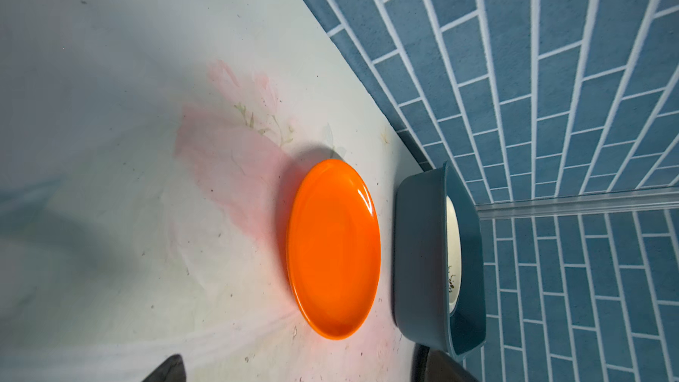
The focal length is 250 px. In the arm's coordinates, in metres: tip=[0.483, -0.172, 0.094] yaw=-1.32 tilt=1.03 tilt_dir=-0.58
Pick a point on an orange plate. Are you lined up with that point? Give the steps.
Orange plate: at (333, 238)
Where the gripper would land if it went straight down: (193, 329)
Error right in the image ≈ 0.134 m
Error up in the image ≈ 0.053 m
Image right, in the arm's axes = (cos(yaw), sin(yaw)) = (cos(-1.32), sin(-1.32)) = (0.248, -0.969)
Image up, in the arm's axes = (-sin(yaw), cos(yaw)) = (0.969, 0.248)
Move = error right · image right + error up · image up = 0.134 · (0.248, -0.969) + 0.053 · (0.969, 0.248) = (0.085, -0.117) m
Target = tip + move = (0.483, -0.172) + (0.085, -0.117) = (0.568, -0.289) m
Length of the move = √(0.085² + (-0.117)²) = 0.145 m
Lined up (within 0.02 m)? 0.145 ≥ 0.02, so no
